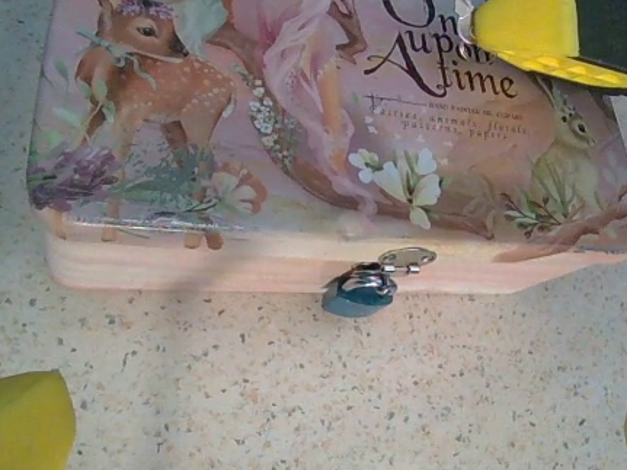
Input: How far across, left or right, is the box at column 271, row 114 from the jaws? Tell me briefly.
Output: Should be 27 mm left.
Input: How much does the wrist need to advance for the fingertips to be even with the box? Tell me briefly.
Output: 115 mm along the approach axis.
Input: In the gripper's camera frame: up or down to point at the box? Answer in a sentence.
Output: Shift up.
